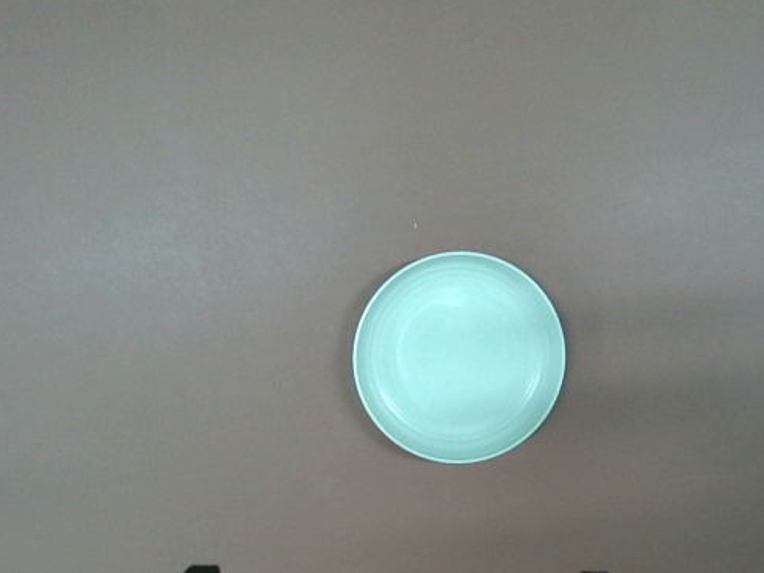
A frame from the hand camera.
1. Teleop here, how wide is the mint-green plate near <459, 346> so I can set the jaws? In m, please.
That'd be about 0.178 m.
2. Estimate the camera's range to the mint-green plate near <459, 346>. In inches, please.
Maybe 20.8 in.
